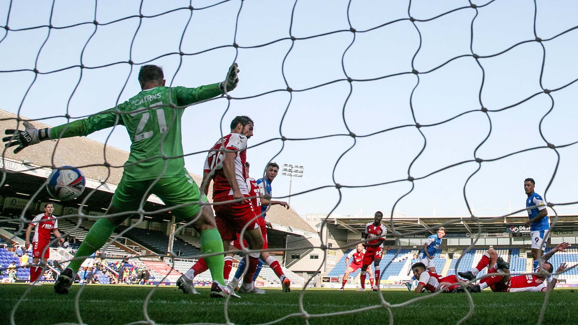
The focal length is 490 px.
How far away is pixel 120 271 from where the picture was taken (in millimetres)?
18719

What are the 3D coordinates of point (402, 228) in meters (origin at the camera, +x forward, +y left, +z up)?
(30.44, -7.07, -4.10)

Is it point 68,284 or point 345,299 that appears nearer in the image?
point 68,284

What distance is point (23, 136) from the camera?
325 cm

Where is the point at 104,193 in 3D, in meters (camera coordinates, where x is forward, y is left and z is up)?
(22.38, 8.48, -1.43)

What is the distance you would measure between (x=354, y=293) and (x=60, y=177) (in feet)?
14.8

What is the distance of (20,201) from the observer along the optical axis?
999 inches

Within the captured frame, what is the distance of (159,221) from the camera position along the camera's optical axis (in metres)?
31.1

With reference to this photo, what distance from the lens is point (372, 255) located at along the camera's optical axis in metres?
9.87

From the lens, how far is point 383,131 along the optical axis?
101 inches

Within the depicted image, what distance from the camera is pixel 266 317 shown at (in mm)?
2475

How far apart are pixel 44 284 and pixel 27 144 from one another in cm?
609

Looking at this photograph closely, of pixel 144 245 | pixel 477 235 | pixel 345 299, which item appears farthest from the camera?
pixel 144 245

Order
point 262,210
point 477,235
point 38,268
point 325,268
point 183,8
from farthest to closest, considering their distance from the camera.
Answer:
1. point 325,268
2. point 262,210
3. point 38,268
4. point 183,8
5. point 477,235

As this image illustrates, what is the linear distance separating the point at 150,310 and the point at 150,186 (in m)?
0.90

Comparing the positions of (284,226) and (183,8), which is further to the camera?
(284,226)

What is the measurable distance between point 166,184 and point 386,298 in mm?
2939

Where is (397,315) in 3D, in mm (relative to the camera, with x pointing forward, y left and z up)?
(2490, -555, -784)

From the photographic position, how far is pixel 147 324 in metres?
2.17

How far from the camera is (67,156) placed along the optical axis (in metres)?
20.2

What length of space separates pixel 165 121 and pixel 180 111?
0.16 meters

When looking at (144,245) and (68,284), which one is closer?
(68,284)

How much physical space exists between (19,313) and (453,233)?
3323cm
